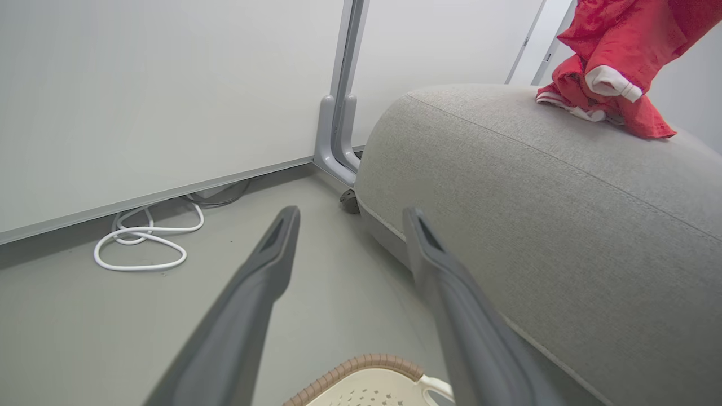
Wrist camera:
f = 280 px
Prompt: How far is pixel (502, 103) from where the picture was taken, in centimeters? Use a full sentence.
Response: The camera is separated from pixel (502, 103) by 39.3 cm.

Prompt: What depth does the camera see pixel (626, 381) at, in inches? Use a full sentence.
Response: Pixel (626, 381) is at a depth of 10.8 in.

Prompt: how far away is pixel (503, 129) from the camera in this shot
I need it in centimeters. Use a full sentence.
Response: The camera sees pixel (503, 129) at a depth of 34.7 cm.

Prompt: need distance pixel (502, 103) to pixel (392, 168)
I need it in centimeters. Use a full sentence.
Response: Between pixel (502, 103) and pixel (392, 168), the distance is 18.7 cm.

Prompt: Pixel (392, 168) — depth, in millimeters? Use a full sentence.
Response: The range from the camera to pixel (392, 168) is 448 mm.

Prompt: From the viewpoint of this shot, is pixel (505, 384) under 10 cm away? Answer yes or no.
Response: Yes.

